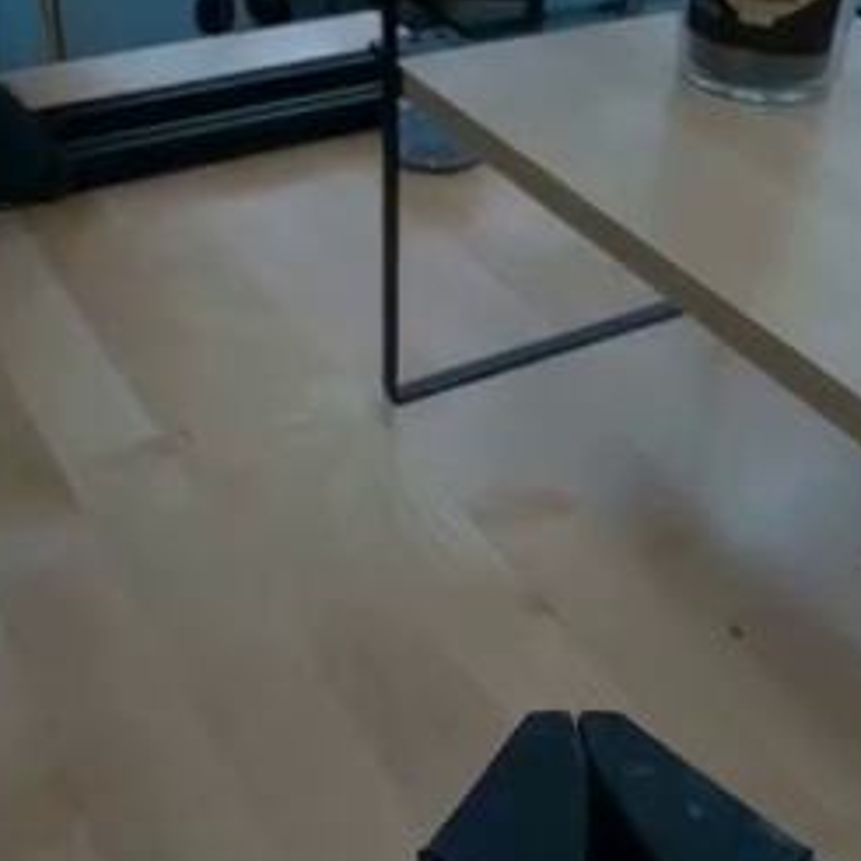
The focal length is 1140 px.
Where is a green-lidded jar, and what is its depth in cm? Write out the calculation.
Pixel: (789, 26)
Edge pixels: (687, 14), (852, 14)
Apparent size = 852 − 687 = 165 px
Physical size ≈ 5.3 cm
Distance = focal length × physical size ÷ apparent size = 1140 × 5.3 ÷ 165 = 36.6 cm
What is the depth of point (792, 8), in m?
0.365
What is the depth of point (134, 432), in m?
0.480
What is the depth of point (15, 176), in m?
0.300
